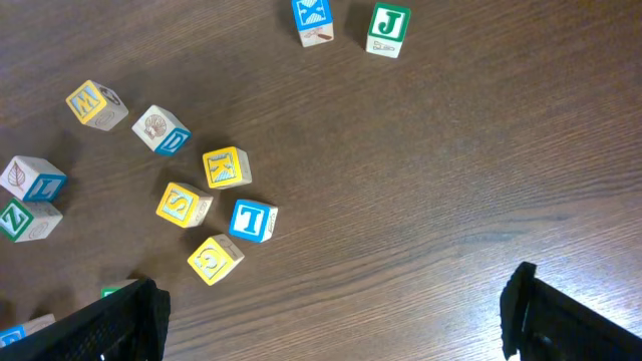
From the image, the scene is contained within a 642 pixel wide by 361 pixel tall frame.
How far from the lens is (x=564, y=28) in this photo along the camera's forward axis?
11.37 inches

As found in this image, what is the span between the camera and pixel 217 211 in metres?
0.307

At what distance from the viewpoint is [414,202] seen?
0.953 feet

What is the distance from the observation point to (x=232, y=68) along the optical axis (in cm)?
31.5

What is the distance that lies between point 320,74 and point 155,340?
0.266 metres

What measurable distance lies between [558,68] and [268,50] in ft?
0.867

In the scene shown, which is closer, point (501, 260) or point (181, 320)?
point (501, 260)

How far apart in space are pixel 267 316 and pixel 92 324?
250 mm

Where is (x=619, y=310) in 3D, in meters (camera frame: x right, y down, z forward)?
(0.251, 0.109, 0.269)

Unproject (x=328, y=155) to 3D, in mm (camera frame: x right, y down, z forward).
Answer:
(10, -22, 301)

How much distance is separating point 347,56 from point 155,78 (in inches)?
7.50

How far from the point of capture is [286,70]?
0.310 m

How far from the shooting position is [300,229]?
0.980ft

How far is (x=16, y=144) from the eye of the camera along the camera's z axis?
0.332 meters

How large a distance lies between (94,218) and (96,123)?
0.303 ft

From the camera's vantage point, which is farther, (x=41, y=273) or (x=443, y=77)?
(x=41, y=273)

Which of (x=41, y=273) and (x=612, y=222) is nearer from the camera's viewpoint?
(x=612, y=222)

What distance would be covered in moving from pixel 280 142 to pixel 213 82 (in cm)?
9.0

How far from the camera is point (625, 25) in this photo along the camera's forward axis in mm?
284

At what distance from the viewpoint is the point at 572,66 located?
0.286 meters

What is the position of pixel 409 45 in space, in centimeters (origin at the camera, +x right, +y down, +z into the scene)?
(8.5, -12.5, 30.1)
